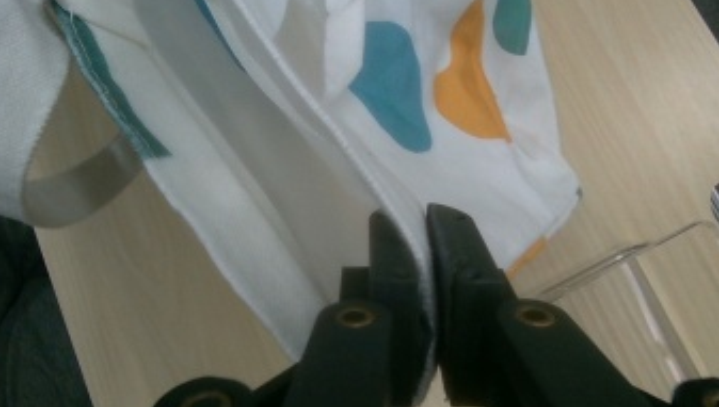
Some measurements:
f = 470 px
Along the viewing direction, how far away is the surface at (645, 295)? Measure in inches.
14.0 inches
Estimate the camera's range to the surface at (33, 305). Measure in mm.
380 millimeters
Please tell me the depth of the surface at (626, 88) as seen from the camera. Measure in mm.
403 millimeters
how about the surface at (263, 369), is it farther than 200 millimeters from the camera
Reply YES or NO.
YES
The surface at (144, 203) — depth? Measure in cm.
32.7 centimeters
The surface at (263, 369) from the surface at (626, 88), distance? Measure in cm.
38.0 centimeters
